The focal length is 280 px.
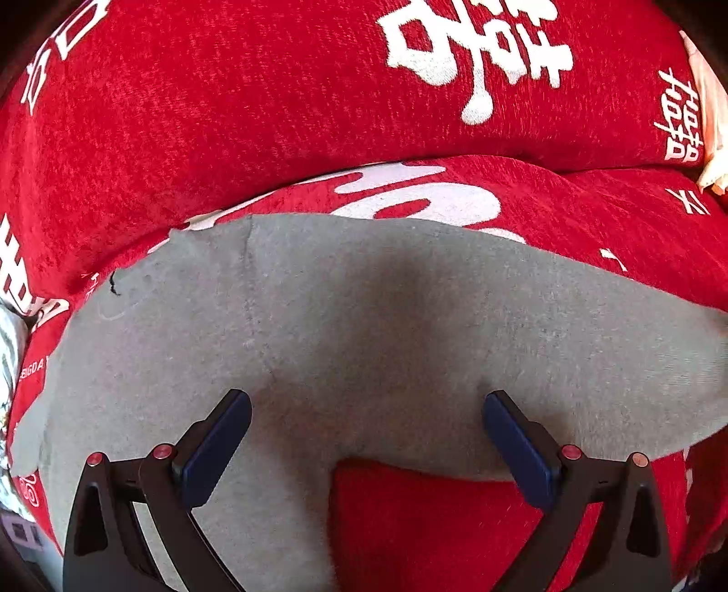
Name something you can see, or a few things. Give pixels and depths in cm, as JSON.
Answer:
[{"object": "red sofa back cushion", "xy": [273, 105], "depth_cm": 15.9}]

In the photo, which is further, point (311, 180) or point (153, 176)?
point (311, 180)

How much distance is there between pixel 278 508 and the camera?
9.8 cm

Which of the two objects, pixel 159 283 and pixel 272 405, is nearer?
pixel 272 405

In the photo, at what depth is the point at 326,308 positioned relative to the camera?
0.15m

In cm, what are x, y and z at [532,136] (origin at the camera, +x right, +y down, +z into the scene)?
(15.3, -16.2, 18.9)

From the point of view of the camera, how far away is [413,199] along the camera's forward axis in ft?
0.68

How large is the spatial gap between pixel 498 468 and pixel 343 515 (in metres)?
0.07

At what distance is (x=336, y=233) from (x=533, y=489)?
7.03 inches

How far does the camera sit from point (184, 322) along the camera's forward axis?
17.0 cm

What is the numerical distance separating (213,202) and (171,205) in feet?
0.15

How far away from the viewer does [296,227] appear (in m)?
0.20

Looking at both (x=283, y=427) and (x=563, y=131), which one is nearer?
(x=283, y=427)

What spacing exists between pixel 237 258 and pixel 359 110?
0.15m

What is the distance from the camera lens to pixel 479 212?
7.44 inches

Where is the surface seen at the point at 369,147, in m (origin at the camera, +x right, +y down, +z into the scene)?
(0.003, -0.142, 0.213)

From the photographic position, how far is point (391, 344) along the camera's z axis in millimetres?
134

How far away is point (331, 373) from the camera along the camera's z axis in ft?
0.43
